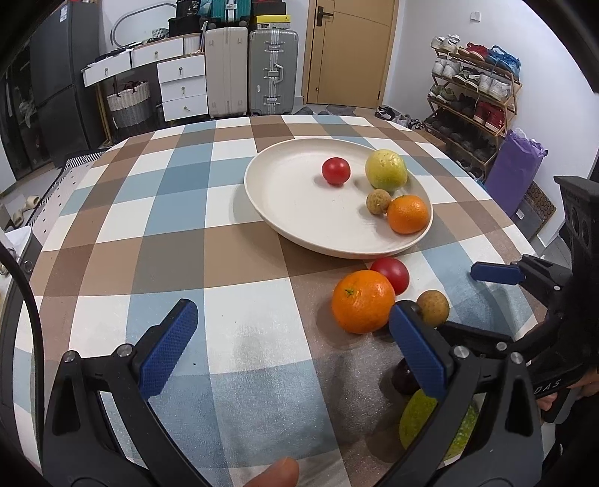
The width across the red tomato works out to 3 centimeters.
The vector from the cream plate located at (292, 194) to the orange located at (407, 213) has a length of 12 centimeters.
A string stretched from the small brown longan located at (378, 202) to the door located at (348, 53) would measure 265 centimeters.
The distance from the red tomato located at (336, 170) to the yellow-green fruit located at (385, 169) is 6 centimeters.
